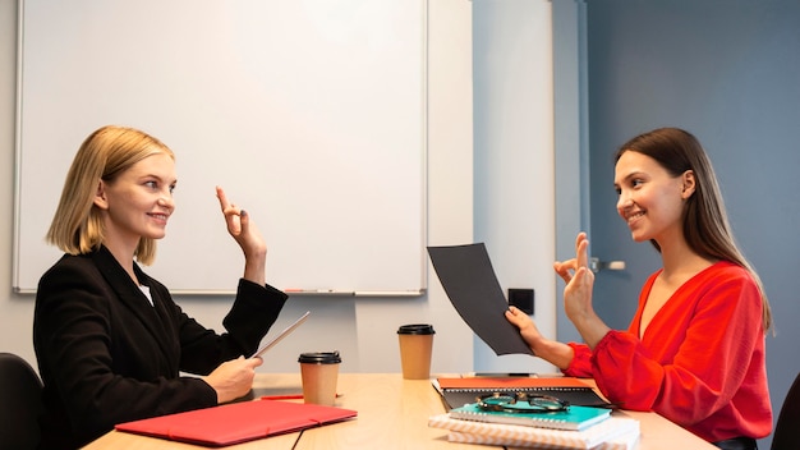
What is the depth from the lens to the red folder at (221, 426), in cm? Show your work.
Edges: (115, 427), (356, 412)
True size parallel to the image plane ≈ 39.6 cm
Size in pixels = √((356 - 115)² + (427 - 412)²) = 241 px
Focal length ≈ 820 px
Depth = focal length × true size / size in pixels = 820 × 39.6 / 241 = 134.7 cm
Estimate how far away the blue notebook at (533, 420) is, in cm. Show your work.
Edges: (447, 414), (610, 417)
True size parallel to the image plane ≈ 24.4 cm
Size in pixels = √((610 - 447)² + (417 - 414)²) = 163 px
Depth = focal length × true size / size in pixels = 820 × 24.4 / 163 = 122.7 cm
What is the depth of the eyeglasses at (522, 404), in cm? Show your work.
Edges: (477, 401), (569, 403)
True size parallel to the image plane ≈ 14.4 cm
Size in pixels = √((569 - 477)² + (403 - 401)²) = 92 px
Depth = focal length × true size / size in pixels = 820 × 14.4 / 92 = 128.3 cm
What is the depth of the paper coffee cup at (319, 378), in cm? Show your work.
Edges: (320, 351), (320, 405)
True size parallel to the image plane ≈ 10.2 cm
Size in pixels = 405 - 351 = 54 px
Depth = focal length × true size / size in pixels = 820 × 10.2 / 54 = 154.9 cm
